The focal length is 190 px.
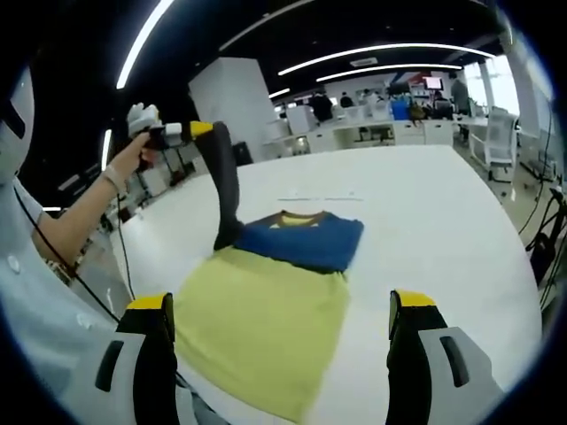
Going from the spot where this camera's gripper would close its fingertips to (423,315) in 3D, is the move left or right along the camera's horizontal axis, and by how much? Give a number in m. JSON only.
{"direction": "right", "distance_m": 0.060}

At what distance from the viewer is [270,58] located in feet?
11.483

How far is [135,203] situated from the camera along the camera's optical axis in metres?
4.196

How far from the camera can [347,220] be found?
41.3 centimetres

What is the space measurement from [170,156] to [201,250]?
18.925 feet

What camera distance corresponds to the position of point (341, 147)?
248.7 centimetres

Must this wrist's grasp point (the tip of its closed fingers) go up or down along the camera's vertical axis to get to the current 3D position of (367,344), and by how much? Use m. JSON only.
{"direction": "down", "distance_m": 0.114}

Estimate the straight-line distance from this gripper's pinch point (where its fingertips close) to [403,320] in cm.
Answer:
7.9

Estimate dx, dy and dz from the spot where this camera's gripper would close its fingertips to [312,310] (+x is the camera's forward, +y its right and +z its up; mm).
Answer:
(125, 37, -93)

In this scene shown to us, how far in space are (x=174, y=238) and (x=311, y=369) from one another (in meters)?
0.672

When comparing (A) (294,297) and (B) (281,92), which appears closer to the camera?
(A) (294,297)

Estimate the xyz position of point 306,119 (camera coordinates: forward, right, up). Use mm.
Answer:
(2362, 357, 1281)

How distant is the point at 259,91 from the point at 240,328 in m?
3.829

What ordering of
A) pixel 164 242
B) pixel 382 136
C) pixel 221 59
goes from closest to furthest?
pixel 164 242 < pixel 221 59 < pixel 382 136

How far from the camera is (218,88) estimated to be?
2636 mm

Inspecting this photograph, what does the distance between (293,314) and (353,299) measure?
93 mm

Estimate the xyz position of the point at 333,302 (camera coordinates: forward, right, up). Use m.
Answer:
(0.252, 0.080, -0.136)

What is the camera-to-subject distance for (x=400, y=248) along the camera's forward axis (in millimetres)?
295

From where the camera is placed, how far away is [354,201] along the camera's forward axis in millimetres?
496

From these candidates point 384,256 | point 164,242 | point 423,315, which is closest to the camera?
point 423,315

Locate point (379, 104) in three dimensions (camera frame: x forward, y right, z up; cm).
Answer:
(181.6, 124.0, 135.4)

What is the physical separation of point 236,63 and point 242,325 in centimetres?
383.1

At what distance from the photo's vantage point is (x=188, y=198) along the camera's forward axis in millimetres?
1170

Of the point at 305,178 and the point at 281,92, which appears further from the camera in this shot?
the point at 281,92

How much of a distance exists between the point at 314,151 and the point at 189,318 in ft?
8.253

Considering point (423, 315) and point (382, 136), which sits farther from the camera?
point (382, 136)

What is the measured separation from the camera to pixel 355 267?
300mm
